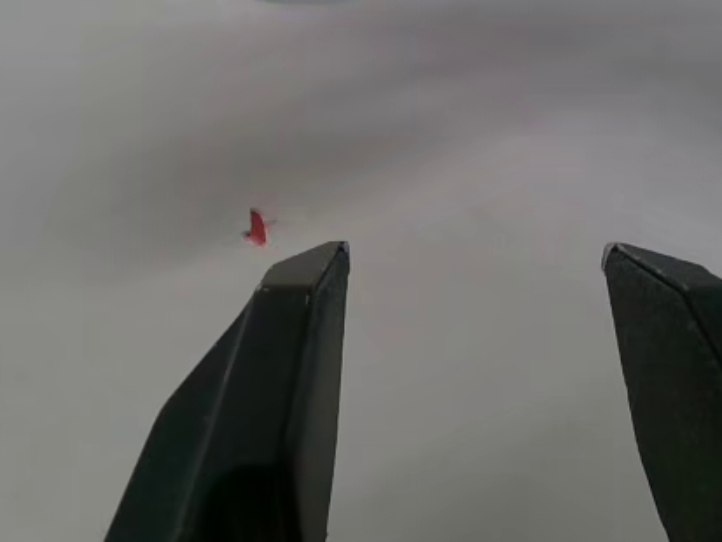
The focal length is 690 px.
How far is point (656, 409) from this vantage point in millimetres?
80

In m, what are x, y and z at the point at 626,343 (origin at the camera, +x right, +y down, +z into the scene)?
(0.036, 0.010, 0.091)

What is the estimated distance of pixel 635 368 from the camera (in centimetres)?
8.7

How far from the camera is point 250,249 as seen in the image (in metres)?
0.230

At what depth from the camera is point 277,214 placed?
241mm

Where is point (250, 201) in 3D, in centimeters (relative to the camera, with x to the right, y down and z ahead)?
(-3.8, -2.4, 24.4)

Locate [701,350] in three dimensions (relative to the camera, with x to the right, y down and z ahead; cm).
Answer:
(3.5, 0.8, 6.8)

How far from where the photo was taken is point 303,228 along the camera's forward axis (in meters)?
0.239

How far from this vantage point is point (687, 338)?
0.234 feet

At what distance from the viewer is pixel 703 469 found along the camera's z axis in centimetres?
6.9

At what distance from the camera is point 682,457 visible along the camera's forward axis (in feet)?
0.240

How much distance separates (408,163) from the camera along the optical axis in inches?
10.53
